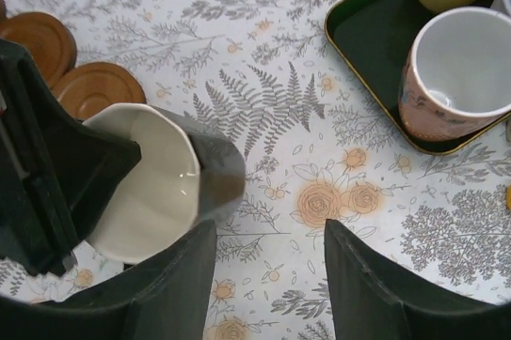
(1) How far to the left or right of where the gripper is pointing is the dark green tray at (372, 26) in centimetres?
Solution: 10.0 cm right
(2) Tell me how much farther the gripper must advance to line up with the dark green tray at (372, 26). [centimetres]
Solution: approximately 27.8 cm
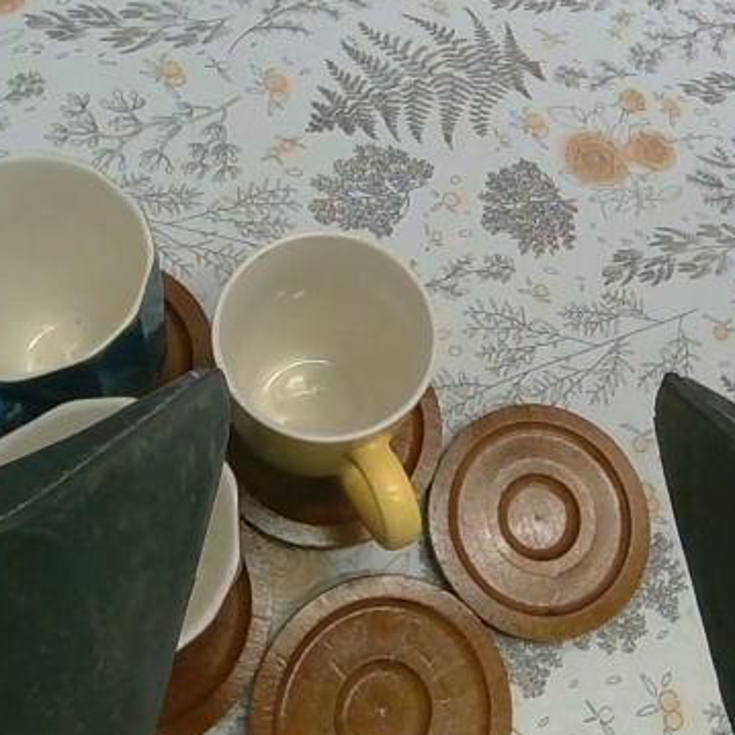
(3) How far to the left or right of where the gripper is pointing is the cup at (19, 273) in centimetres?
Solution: 16.3 cm left
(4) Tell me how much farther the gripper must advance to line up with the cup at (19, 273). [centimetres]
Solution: approximately 11.8 cm
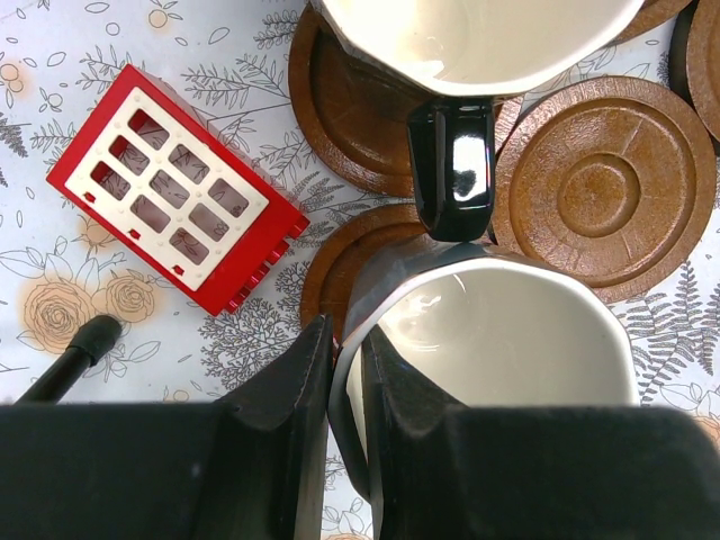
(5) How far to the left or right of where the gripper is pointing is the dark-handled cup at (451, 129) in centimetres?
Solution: 2.7 cm right
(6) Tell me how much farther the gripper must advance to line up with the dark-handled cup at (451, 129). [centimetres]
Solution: approximately 1.9 cm
